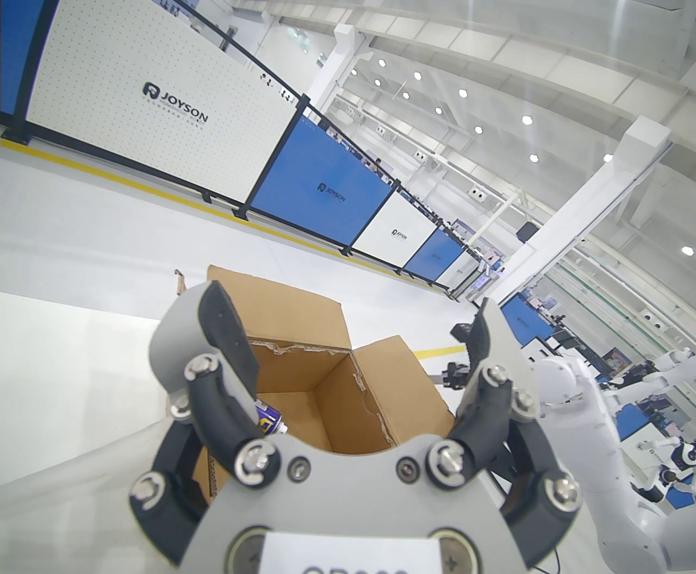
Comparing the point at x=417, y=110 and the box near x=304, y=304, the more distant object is the point at x=417, y=110.
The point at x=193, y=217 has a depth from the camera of 1.9 metres.
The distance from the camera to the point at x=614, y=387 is 1.5 metres.
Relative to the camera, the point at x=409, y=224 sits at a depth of 3.8 metres.
